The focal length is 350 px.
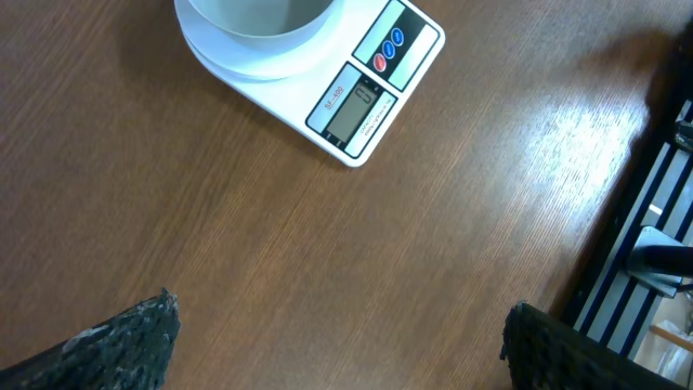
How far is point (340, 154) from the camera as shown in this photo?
305 millimetres

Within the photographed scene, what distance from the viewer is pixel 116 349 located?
0.070 meters

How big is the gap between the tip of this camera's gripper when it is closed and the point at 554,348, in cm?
5.0

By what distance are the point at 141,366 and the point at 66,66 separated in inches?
13.83

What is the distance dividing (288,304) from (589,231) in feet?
0.950

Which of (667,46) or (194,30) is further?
(667,46)

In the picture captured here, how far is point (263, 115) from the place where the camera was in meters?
0.321

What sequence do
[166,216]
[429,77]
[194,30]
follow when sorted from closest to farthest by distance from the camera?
[194,30] → [166,216] → [429,77]

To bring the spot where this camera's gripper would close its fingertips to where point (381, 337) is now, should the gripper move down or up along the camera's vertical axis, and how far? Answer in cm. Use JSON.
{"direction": "down", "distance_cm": 9.3}

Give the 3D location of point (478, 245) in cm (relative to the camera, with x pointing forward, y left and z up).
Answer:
(32.3, -12.0, -4.6)

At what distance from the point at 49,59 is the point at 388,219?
34.1 centimetres

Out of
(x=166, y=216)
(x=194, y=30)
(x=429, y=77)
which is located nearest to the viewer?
(x=194, y=30)

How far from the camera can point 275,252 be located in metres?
0.313

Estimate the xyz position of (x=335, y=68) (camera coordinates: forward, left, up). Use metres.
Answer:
(0.305, 0.011, 0.110)

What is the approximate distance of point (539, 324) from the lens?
0.275 feet

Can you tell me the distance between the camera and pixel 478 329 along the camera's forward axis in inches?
12.52

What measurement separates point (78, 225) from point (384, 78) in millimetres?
300

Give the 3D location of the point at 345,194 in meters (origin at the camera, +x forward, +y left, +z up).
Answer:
(0.320, 0.001, 0.001)

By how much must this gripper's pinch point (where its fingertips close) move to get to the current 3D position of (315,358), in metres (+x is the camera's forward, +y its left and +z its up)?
(0.213, 0.027, -0.110)

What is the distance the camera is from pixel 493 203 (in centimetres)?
32.7

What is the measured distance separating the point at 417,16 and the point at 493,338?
11.80 inches

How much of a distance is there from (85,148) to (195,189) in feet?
0.346

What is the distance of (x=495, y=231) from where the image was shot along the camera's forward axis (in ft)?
1.067

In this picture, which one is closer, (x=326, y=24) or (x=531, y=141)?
(x=326, y=24)

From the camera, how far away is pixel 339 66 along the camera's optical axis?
1.002 feet

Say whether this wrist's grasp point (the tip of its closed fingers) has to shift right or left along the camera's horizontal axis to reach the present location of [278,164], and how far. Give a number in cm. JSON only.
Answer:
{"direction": "left", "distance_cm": 6.1}

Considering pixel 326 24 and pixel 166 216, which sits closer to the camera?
pixel 326 24
